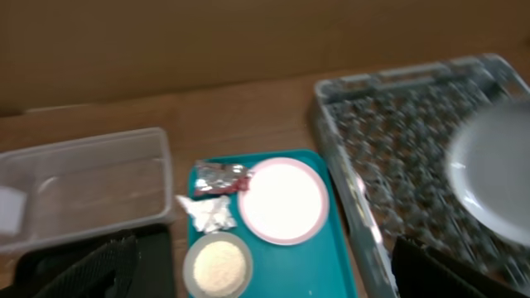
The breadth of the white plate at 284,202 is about 176 millimeters.
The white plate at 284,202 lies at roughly 572 millimeters from the camera.
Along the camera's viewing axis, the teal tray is 515 millimeters out.
